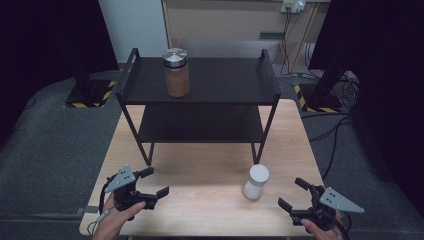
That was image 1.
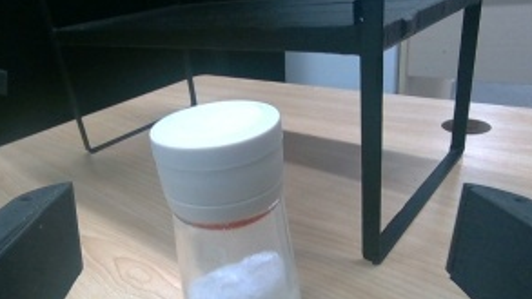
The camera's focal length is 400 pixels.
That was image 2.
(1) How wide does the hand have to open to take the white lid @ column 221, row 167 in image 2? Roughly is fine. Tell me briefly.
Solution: The width of the white lid @ column 221, row 167 in image 2 is 5 cm.
